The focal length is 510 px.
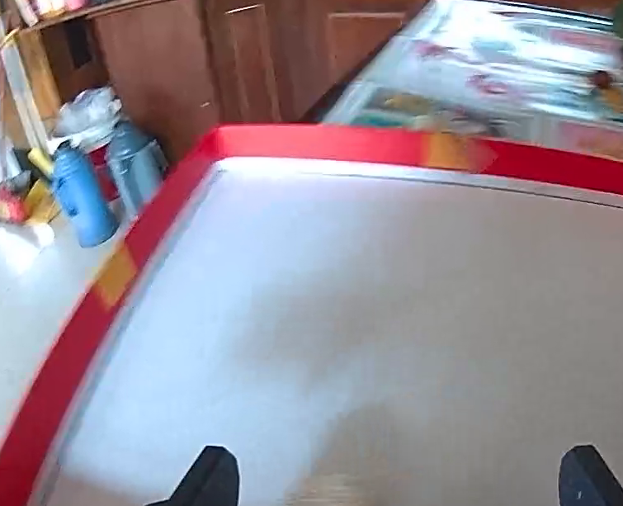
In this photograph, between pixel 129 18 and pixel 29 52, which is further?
pixel 29 52

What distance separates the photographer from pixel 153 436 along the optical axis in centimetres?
16.3

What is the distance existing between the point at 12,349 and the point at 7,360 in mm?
41

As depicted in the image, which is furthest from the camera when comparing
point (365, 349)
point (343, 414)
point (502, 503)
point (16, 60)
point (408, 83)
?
point (16, 60)

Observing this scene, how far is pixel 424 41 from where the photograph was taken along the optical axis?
1.609 feet

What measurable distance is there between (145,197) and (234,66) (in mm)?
494

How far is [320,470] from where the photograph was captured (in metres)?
0.147

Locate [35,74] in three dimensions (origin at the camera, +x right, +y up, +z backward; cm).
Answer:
(-109.1, 71.6, -169.0)

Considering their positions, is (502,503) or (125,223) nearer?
(502,503)

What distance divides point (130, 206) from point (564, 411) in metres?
1.617

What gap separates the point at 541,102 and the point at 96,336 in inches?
14.47

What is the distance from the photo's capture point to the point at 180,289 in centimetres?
22.1

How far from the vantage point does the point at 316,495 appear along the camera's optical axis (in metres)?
0.123

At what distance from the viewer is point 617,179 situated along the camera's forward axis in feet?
0.819

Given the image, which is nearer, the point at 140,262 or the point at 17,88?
the point at 140,262

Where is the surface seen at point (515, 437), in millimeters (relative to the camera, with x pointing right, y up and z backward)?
(66, -60, -149)

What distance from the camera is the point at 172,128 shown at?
5.247 feet

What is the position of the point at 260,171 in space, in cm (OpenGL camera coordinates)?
(-3.0, 4.7, -29.2)

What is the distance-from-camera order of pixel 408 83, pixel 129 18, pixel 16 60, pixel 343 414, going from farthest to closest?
1. pixel 16 60
2. pixel 129 18
3. pixel 408 83
4. pixel 343 414

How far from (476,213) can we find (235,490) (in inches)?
7.61

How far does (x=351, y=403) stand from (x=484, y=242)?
0.110 m

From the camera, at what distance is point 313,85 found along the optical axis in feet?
5.012

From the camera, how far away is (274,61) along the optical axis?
1.478 metres
